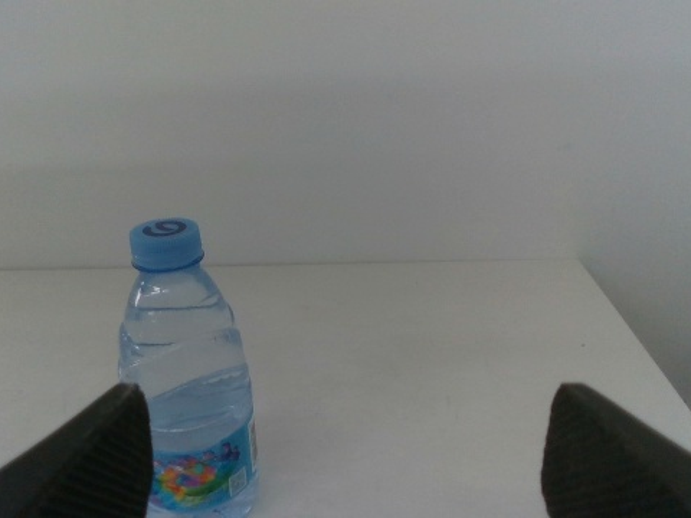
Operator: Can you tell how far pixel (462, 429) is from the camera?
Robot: It's about 41.5 centimetres away.
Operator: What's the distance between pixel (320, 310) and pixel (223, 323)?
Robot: My estimate is 25.1 centimetres.
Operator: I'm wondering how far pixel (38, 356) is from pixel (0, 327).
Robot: My estimate is 7.2 centimetres.
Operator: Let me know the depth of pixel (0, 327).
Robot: Close to 54.4 centimetres.
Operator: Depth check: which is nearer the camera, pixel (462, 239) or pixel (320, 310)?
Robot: Pixel (320, 310) is in front.
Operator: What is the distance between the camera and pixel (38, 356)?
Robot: Close to 50.0 centimetres.
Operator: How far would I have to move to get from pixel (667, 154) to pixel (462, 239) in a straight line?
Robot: 19.9 centimetres
